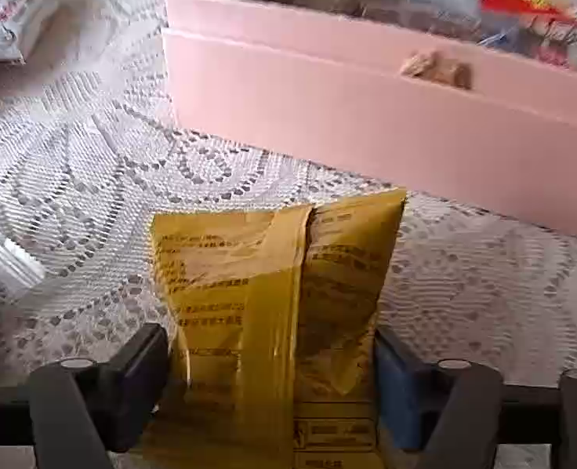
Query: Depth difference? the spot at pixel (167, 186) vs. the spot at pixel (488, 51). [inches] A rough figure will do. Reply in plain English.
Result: The spot at pixel (167, 186) is 2 inches farther back.
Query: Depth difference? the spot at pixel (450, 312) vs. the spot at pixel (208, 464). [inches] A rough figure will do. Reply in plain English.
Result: The spot at pixel (450, 312) is 3 inches farther back.
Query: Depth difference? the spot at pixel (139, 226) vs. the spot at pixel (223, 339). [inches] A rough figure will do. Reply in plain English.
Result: The spot at pixel (139, 226) is 4 inches farther back.
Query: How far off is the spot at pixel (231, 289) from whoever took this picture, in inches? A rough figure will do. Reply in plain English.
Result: It's about 5 inches away.
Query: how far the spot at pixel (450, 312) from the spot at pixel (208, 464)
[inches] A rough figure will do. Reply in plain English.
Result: About 4 inches.
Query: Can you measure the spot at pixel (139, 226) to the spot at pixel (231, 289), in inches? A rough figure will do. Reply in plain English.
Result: Somewhere around 4 inches.
